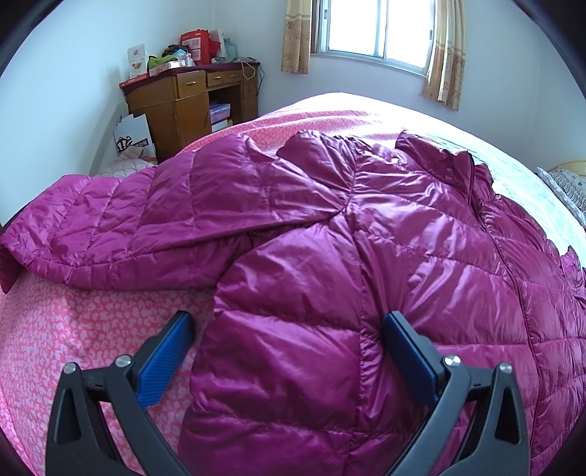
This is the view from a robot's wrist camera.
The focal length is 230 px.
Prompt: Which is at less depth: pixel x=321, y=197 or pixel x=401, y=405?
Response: Pixel x=401, y=405

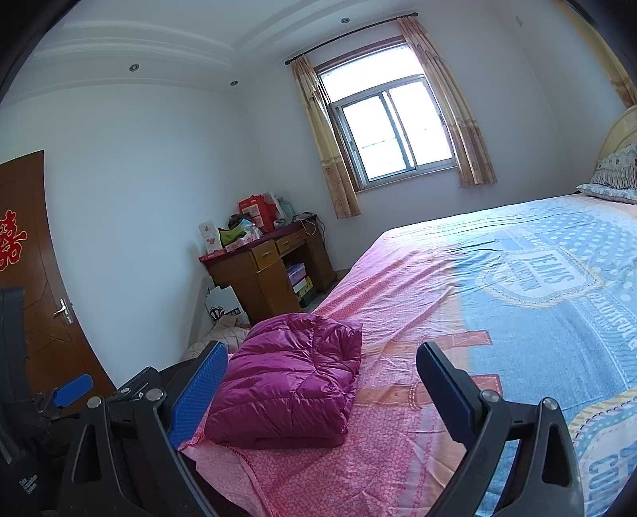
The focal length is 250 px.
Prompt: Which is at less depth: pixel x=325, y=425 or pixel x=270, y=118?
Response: Pixel x=325, y=425

